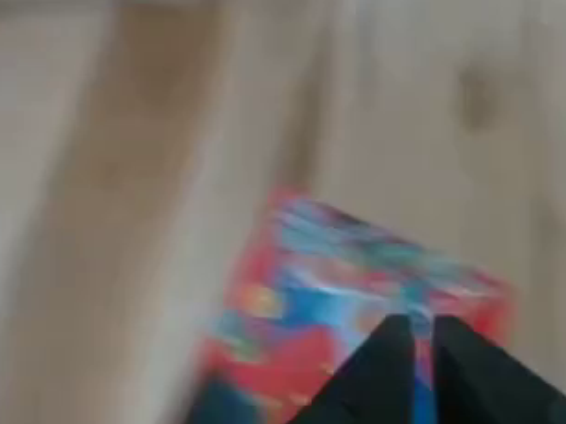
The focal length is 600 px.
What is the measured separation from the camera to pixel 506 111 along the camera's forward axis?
0.250 metres

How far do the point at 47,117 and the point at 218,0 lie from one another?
0.275ft

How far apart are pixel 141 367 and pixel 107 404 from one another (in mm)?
13

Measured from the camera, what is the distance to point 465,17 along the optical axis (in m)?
0.272

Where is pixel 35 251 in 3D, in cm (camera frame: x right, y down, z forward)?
(-7.4, 1.2, 19.5)

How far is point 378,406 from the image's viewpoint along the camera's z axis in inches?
2.67

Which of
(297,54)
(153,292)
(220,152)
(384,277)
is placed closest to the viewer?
(384,277)

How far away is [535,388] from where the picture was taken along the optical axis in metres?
0.071

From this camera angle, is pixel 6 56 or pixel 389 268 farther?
pixel 6 56

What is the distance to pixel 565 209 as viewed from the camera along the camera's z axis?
9.07 inches

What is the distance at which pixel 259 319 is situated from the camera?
0.154 meters

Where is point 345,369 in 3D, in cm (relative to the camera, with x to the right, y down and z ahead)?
(0.9, 2.1, 7.9)

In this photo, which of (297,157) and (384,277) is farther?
(297,157)

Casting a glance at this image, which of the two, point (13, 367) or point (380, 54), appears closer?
point (13, 367)

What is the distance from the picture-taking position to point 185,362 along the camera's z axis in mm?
184

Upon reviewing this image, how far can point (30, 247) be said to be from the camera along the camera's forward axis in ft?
0.640

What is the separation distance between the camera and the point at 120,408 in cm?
17.6

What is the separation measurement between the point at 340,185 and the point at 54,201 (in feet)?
0.311

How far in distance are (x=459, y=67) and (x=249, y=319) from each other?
16.2 centimetres

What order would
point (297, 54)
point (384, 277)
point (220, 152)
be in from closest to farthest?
point (384, 277), point (220, 152), point (297, 54)

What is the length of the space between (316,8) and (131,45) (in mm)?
78

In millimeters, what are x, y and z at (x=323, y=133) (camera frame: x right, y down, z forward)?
(16, -30, 231)

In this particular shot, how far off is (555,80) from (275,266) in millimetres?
180
